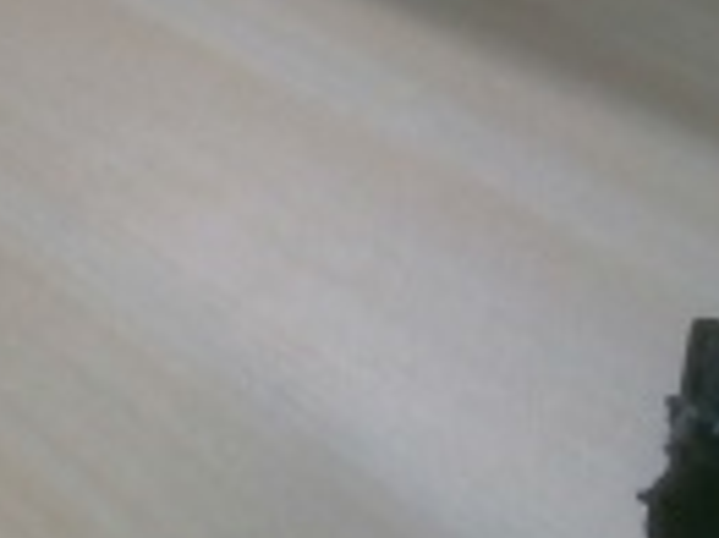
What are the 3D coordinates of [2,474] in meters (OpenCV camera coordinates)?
(-0.058, 0.033, 0.186)

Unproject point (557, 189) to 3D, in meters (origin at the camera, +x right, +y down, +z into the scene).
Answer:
(0.030, -0.013, 0.199)

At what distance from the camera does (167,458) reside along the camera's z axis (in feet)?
0.602

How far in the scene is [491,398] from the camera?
182mm

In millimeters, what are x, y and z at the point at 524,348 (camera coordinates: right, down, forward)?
(24, 12, 186)

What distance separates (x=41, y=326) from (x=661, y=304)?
0.098 m

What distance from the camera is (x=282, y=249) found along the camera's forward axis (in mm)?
200

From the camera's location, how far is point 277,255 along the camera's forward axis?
20.0 cm

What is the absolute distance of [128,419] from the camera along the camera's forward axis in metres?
0.188

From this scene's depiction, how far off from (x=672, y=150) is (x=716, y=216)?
0.54 inches

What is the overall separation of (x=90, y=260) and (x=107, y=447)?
3.6 cm

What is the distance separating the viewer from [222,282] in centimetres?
19.9

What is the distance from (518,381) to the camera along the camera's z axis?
0.183 metres

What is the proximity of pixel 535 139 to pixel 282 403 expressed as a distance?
0.061 metres

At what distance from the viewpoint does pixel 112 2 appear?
236mm

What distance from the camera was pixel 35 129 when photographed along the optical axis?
222 mm
